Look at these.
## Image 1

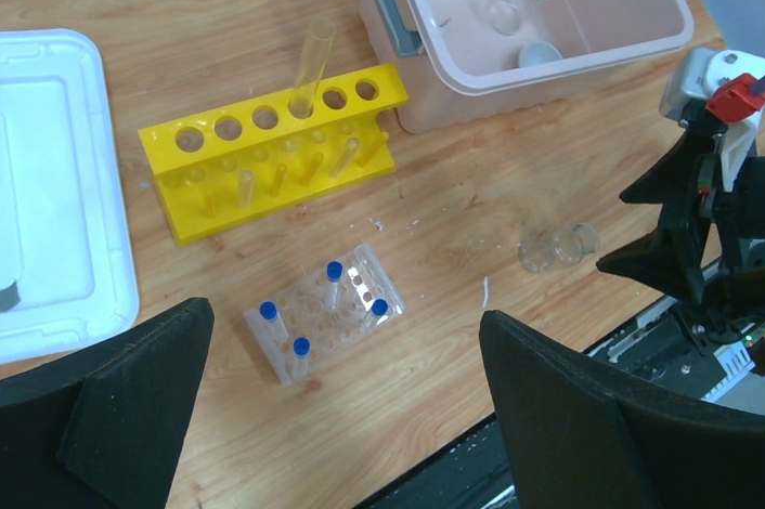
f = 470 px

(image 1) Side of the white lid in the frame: left.
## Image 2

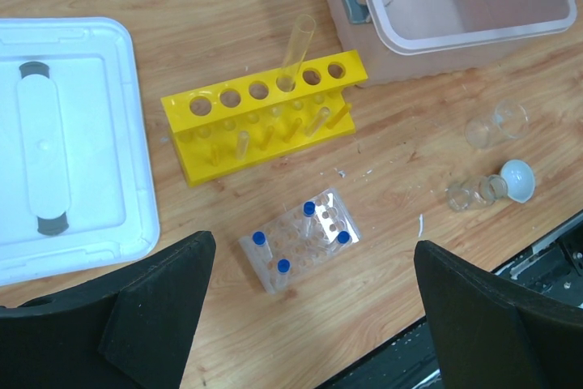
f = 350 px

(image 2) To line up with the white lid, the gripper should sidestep left.
